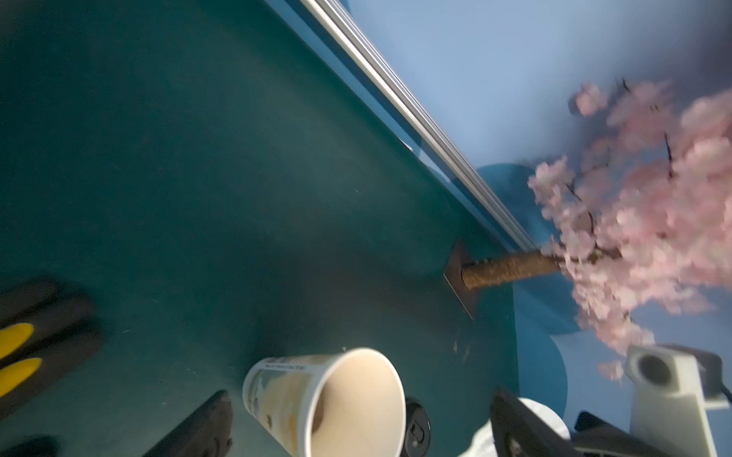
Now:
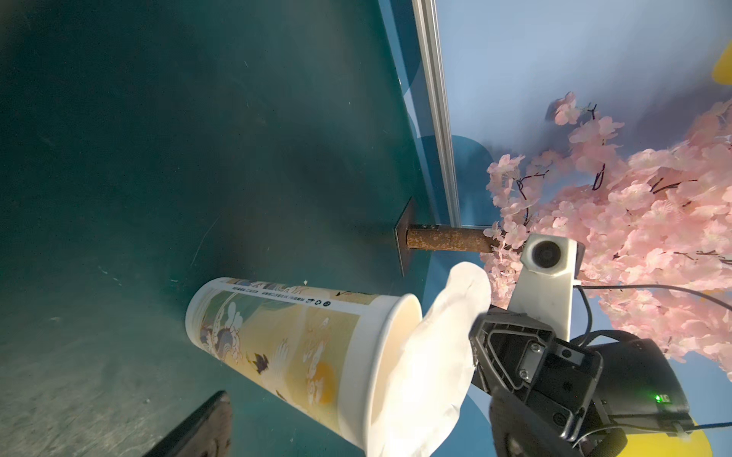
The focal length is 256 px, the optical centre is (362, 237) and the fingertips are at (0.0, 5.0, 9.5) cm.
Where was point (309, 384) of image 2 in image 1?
[285, 433]
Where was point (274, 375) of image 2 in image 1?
[274, 429]
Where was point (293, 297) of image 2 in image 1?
[289, 366]
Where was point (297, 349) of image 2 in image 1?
[282, 406]
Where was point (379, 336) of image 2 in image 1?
[316, 389]
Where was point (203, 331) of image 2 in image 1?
[249, 402]
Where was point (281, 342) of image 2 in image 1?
[276, 403]
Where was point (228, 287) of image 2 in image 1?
[263, 365]
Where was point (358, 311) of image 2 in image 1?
[313, 371]
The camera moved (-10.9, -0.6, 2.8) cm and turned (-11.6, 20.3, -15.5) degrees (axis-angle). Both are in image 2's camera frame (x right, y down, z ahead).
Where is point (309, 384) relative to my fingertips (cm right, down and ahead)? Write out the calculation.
Same point in image 1: (285, 433)
Lens distortion: small
With the camera's turn undone = (285, 433) rotated by (11.6, -20.3, 15.5) degrees = (137, 352)
Shift in x = 137 − 309 = -172 px
Pixels from centre = 137 − 362 = -225 px
Depth = (focal length × move right − pixels from centre × move ahead) ÷ shift = (256 × (-10.9) − (-225) × 2.8) ÷ (-172) = (-2790.4 − (-630)) ÷ (-172) = -2160.4 ÷ (-172) = 12.6 cm
Right of the camera ≈ -2.6 cm
Down from the camera ≈ 6.7 cm
From the fingertips = (right, down, depth) − fingertips = (-2.6, 6.7, 12.6) − (0.0, 5.0, 9.5) = (-2.6, 1.7, 3.1) cm
Would the fingertips close on that exact spot? no
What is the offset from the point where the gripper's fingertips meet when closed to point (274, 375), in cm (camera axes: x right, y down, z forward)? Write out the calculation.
Same point in image 1: (274, 429)
Lens distortion: small
With the camera's turn undone = (274, 429) rotated by (11.6, -20.3, 15.5) degrees = (122, 347)
Shift in x = 122 − 274 = -152 px
Pixels from centre = 122 − 362 = -240 px
Depth = (focal length × move right − pixels from centre × move ahead) ÷ shift = (256 × (-10.9) − (-240) × 2.8) ÷ (-152) = (-2790.4 − (-672)) ÷ (-152) = -2118.4 ÷ (-152) = 13.9 cm
Right of the camera ≈ -4.8 cm
Down from the camera ≈ 7.0 cm
From the fingertips = (right, down, depth) − fingertips = (-4.8, 7.0, 13.9) − (0.0, 5.0, 9.5) = (-4.8, 2.0, 4.4) cm
Would the fingertips close on that exact spot? no
